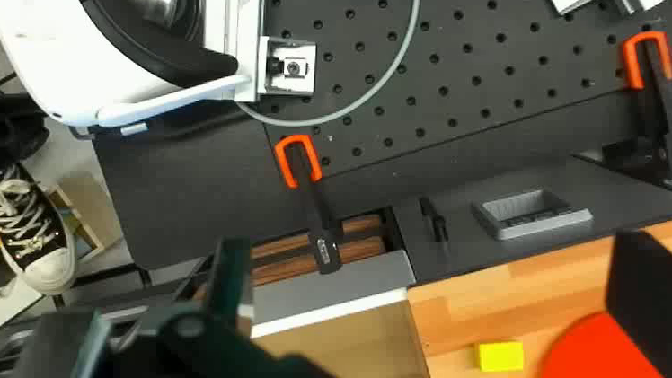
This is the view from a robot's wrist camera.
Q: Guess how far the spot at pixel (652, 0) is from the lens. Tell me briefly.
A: From the viewpoint of this photo, the spot at pixel (652, 0) is 48.1 cm away.
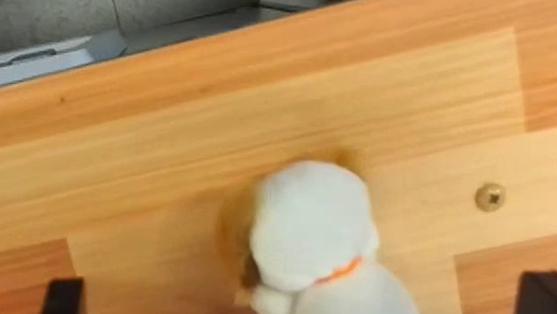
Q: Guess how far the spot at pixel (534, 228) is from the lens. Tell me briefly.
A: From the viewpoint of this photo, the spot at pixel (534, 228) is 24.0 cm away.
